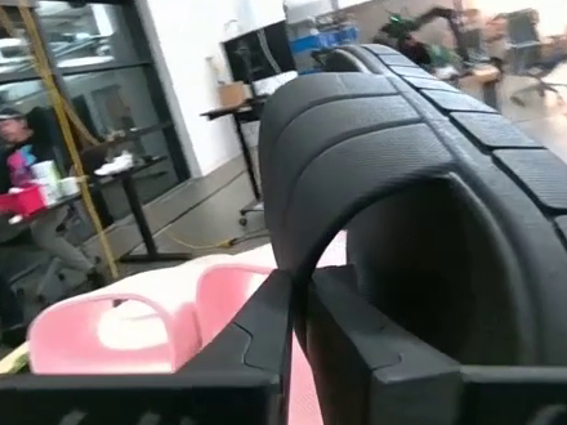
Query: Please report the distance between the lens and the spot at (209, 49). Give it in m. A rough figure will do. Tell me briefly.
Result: The spot at (209, 49) lies at roughly 5.1 metres from the camera.
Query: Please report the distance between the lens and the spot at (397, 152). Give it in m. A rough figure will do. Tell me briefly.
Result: The spot at (397, 152) lies at roughly 0.1 metres from the camera.
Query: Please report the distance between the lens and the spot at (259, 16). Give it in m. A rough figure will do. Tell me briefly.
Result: The spot at (259, 16) lies at roughly 4.7 metres from the camera.
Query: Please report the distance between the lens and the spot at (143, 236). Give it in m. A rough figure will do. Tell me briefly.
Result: The spot at (143, 236) lies at roughly 3.3 metres from the camera.
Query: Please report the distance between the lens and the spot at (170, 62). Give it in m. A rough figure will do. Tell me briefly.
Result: The spot at (170, 62) lies at roughly 4.7 metres from the camera.
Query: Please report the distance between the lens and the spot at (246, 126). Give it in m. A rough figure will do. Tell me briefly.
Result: The spot at (246, 126) lies at roughly 3.2 metres from the camera.
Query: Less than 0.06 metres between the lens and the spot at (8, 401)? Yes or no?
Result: Yes.
